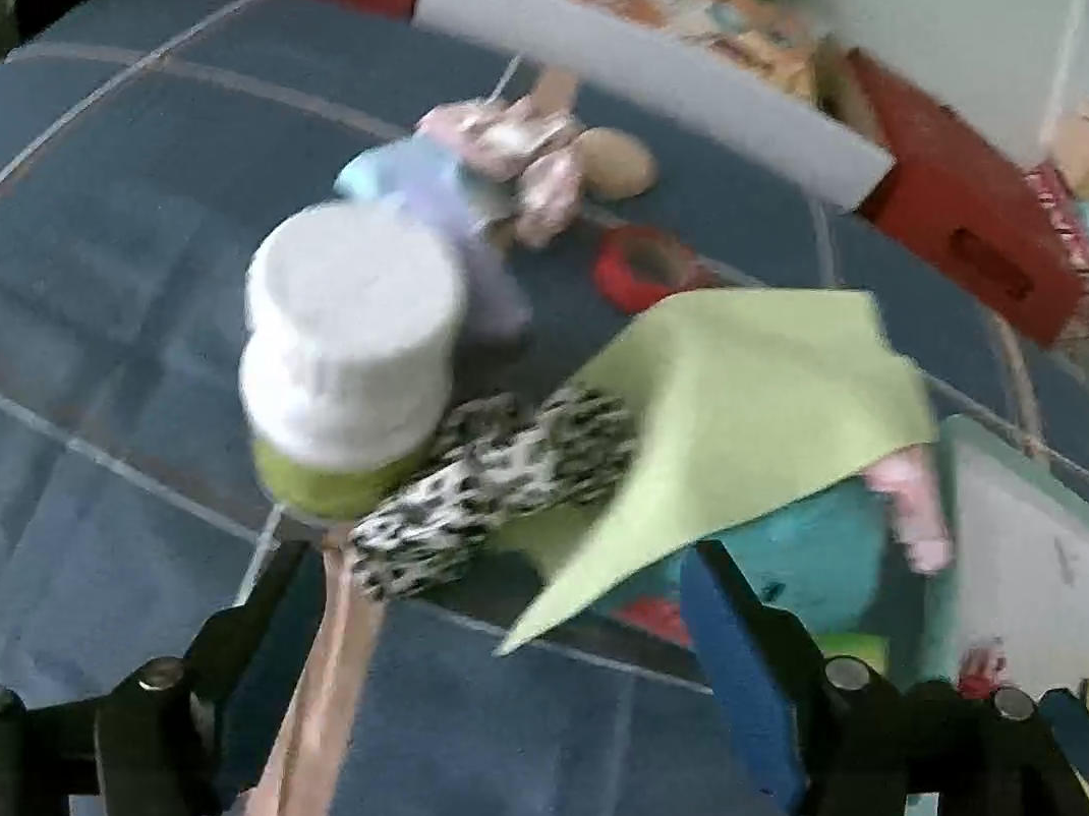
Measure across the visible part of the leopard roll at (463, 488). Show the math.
Real span: about 8.9 cm
Edges: (349, 545), (628, 407)
Span in the image = sqrt((628 - 349)^2 + (545 - 407)^2) = 311 px
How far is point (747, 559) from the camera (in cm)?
14.5
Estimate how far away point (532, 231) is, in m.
0.283
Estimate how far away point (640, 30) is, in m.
0.401
